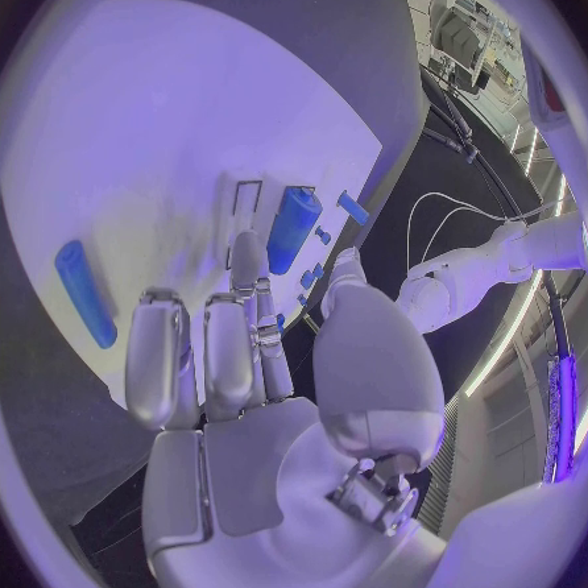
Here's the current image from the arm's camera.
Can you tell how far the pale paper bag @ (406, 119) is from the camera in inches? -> I can't tell, because I don't see any pale paper bag.
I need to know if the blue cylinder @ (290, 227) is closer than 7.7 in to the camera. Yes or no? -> Yes
